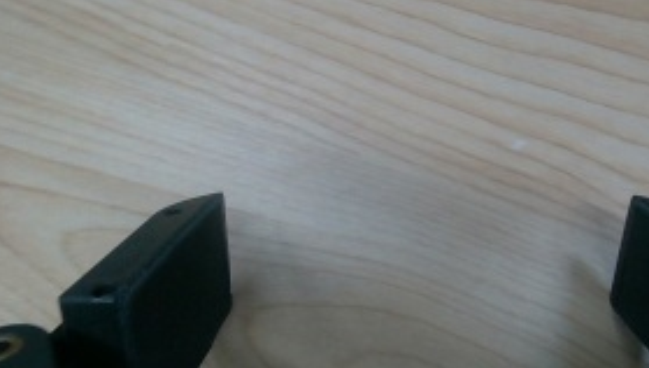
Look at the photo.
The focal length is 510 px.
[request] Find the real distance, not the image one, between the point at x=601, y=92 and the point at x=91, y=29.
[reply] Approximately 13.9 centimeters.
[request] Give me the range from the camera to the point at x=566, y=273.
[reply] 10.2 centimeters or so.
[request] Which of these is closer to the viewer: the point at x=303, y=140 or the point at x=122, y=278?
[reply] Closer: the point at x=122, y=278
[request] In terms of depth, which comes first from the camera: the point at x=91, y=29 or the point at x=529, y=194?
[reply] Looks like the point at x=529, y=194.
